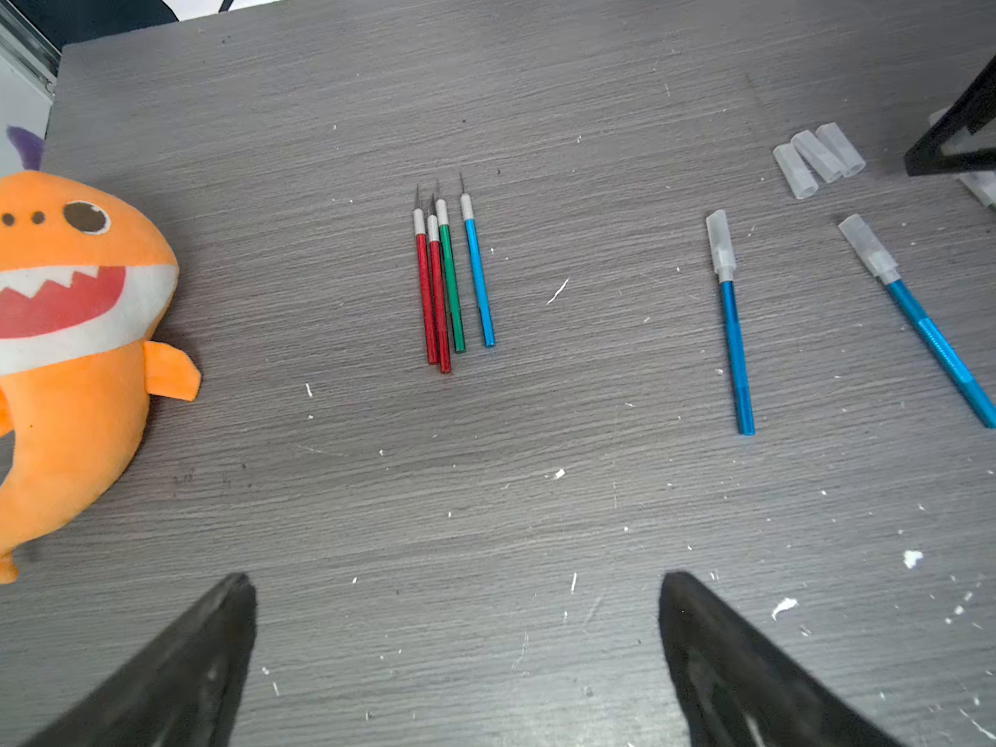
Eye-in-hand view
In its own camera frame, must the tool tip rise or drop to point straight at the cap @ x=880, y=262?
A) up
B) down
A)

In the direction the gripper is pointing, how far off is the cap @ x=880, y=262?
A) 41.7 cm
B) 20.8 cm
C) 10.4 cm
B)

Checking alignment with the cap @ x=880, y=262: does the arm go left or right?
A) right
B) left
A)

